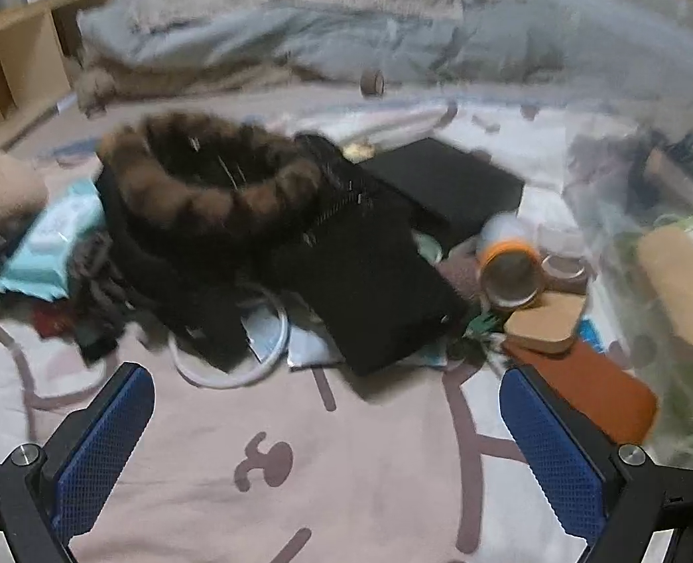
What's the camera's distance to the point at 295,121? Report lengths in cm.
44.9 cm.

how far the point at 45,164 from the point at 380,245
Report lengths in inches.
22.7 in.

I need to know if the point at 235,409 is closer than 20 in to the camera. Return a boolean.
True

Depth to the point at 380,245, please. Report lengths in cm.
25.0 cm.

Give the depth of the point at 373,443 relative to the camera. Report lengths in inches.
8.3 in.

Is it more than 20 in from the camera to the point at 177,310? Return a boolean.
False

